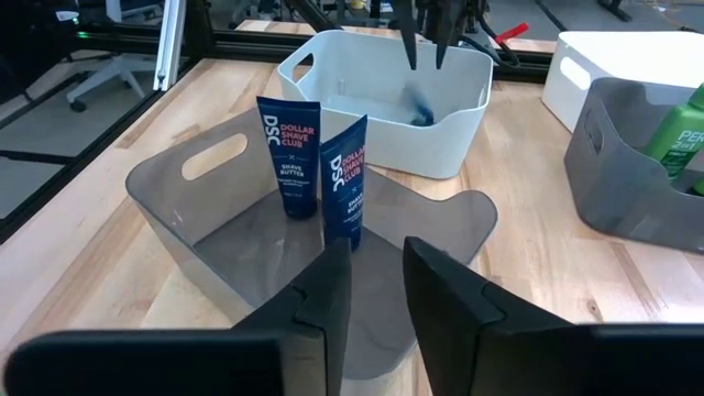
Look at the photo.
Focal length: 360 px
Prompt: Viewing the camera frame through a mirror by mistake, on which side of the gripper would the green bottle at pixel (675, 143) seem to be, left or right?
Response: left

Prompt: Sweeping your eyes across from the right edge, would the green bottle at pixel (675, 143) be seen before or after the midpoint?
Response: before

